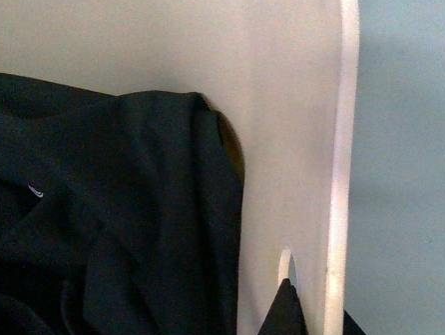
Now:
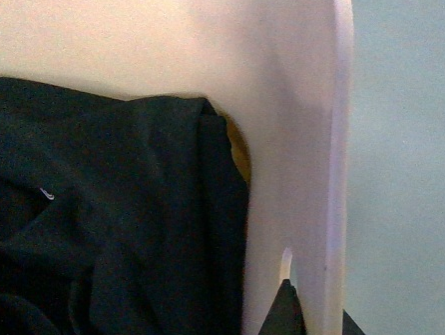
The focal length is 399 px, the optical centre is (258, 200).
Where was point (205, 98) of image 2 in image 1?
moved
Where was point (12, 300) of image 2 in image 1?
moved
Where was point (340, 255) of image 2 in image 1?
moved
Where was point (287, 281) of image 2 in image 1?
on the gripper
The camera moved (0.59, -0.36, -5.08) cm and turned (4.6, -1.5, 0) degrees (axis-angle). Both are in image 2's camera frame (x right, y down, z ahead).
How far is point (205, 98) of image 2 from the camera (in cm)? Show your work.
In image 1: it moved, so can't triangulate
Estimated depth ≈ 21.0 cm
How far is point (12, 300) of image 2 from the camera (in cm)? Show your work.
In image 1: it moved, so can't triangulate
Estimated depth ≈ 19.5 cm
